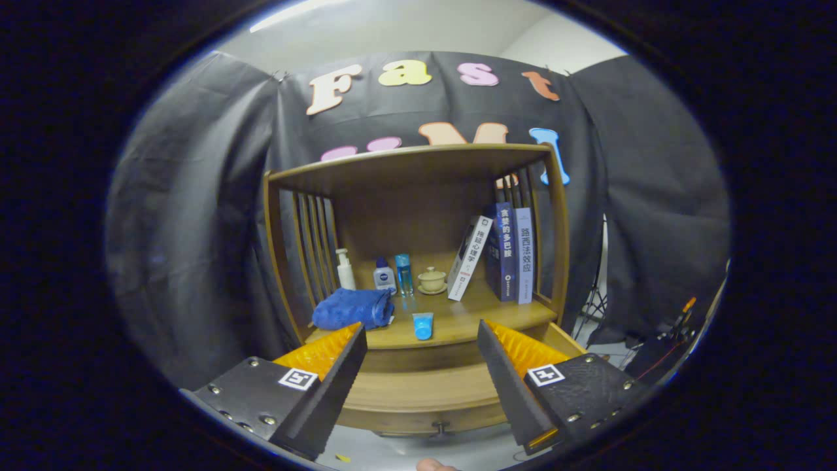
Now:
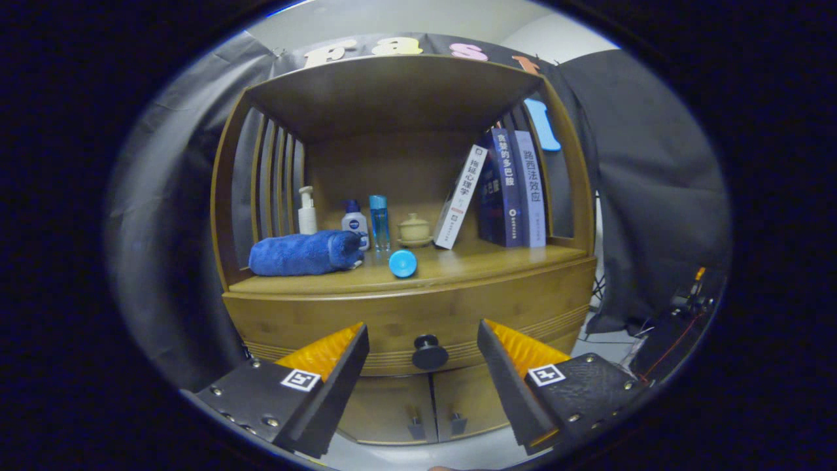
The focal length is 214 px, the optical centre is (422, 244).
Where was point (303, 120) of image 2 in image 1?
[327, 186]
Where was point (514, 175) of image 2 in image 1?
[512, 248]
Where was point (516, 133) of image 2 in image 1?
[517, 211]
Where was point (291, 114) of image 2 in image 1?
[316, 185]
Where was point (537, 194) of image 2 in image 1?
[528, 265]
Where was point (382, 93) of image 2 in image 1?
[398, 170]
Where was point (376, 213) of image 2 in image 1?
[401, 270]
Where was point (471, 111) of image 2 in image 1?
[481, 172]
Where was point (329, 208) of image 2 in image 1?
[360, 256]
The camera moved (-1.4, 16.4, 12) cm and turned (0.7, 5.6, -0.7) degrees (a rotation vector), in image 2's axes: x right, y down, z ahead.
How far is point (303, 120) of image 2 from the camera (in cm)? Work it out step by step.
In image 1: (327, 186)
Lens distortion: too large to triangulate
Depth by eye ≈ 35.8 cm
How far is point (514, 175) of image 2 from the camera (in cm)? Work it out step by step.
In image 1: (512, 248)
Lens distortion: too large to triangulate
Depth by eye ≈ 35.7 cm
